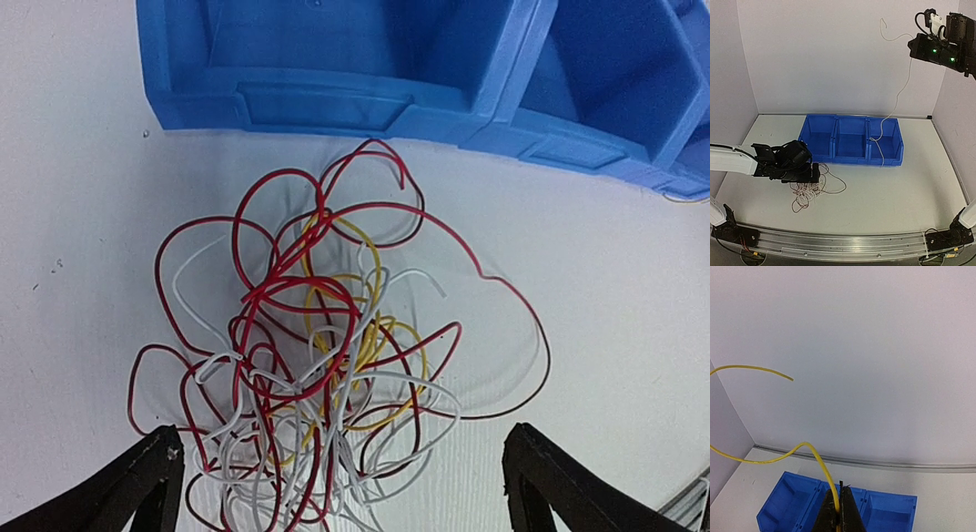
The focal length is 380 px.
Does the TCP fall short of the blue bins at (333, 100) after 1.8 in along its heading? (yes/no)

Yes

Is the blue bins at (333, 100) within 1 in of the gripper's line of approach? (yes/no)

No

